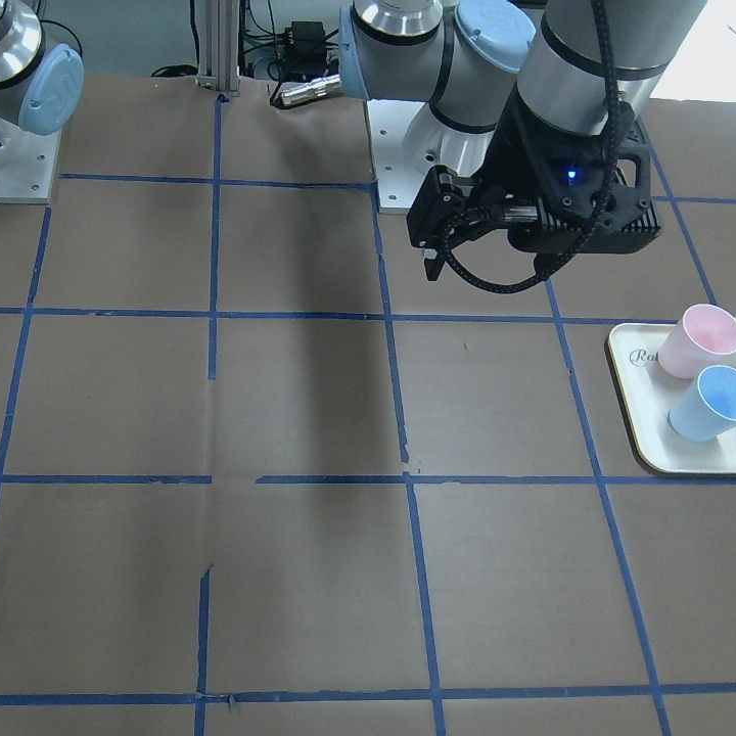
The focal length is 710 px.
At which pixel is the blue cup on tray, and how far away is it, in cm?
(722, 399), 89.5 cm
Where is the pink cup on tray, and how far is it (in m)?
(705, 332), 0.936 m
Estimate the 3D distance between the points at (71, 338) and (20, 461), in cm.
17.8
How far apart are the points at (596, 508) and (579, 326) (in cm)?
26.3
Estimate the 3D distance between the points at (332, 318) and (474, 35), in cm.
40.7
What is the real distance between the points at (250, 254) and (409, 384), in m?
0.297
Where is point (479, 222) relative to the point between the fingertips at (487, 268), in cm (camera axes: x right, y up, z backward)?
-2.8, 2.2, 7.4
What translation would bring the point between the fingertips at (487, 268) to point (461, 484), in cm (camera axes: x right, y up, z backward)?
5.7, -22.0, -28.5
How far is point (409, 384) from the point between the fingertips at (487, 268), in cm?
36.6
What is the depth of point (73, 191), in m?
1.069
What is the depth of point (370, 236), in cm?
105.2
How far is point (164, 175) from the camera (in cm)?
109.6
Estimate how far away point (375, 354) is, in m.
0.950
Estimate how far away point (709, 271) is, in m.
1.047
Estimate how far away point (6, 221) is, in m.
1.037
